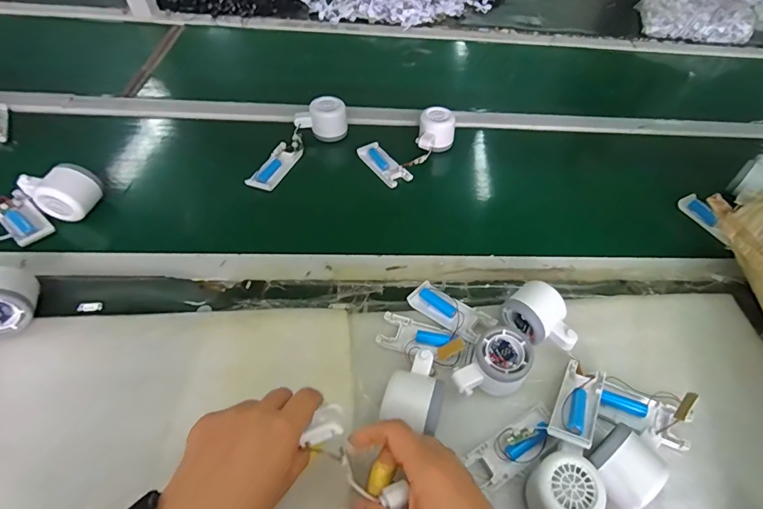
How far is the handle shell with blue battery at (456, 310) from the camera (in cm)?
50.1
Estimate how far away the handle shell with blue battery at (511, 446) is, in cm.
40.8
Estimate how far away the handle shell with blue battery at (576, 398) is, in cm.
42.4
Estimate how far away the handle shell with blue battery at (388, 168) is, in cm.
67.3
